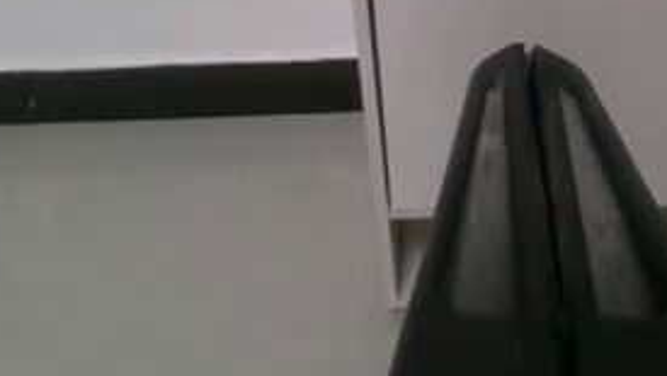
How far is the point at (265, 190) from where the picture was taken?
~0.941 m
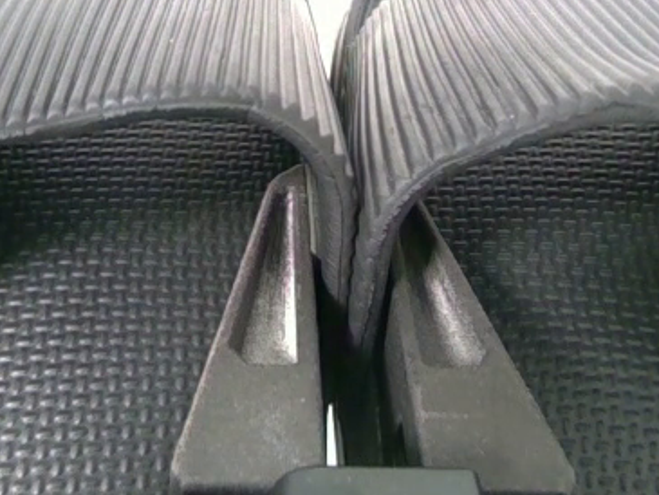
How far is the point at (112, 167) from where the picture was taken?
~0.111 m
